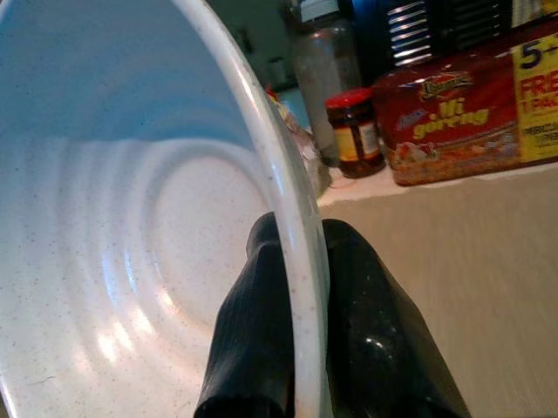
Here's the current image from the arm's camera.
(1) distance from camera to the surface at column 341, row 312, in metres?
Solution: I'd say 0.060 m.
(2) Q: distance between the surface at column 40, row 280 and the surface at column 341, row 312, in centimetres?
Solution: Around 15.1 cm, point to point.
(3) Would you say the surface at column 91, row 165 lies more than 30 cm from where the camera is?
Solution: Nope
